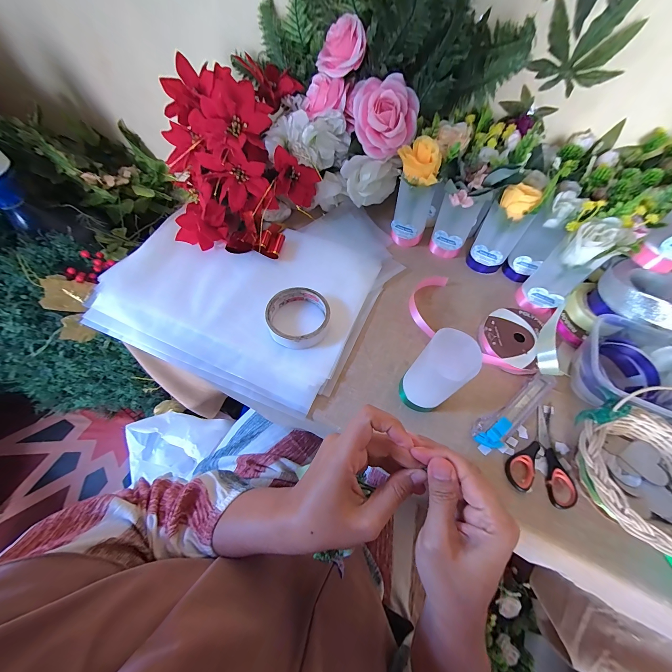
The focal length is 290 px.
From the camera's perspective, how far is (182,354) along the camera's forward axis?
0.380 metres

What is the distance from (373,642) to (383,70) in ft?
2.241

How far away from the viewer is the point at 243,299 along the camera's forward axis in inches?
16.75

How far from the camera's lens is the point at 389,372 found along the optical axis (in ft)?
1.251

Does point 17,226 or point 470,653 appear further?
point 17,226

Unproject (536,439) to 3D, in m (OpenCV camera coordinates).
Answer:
(0.240, 0.124, 0.343)

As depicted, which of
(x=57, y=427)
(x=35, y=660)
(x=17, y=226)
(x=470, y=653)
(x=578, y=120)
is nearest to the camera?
(x=35, y=660)

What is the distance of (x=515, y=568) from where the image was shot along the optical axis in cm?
63.3

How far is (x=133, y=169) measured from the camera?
92.6 cm

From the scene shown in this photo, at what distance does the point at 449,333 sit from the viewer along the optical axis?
28.6cm

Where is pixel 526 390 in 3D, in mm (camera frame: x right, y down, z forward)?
(245, 71, 370)

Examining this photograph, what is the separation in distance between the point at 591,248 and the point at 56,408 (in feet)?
3.982

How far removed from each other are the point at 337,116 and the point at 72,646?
1.936ft

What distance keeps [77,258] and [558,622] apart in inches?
50.67

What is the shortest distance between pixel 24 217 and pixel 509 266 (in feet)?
3.714

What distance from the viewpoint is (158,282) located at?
43.1 centimetres

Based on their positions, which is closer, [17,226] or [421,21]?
[421,21]

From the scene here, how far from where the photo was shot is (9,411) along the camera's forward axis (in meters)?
0.799

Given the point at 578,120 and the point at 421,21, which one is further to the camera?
the point at 578,120

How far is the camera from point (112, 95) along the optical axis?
86.0cm

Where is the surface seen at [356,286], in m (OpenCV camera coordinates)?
(0.032, -0.078, 0.446)

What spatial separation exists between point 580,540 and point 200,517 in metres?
0.377

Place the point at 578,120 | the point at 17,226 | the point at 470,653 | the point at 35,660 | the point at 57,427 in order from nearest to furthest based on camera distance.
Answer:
the point at 35,660
the point at 470,653
the point at 578,120
the point at 17,226
the point at 57,427
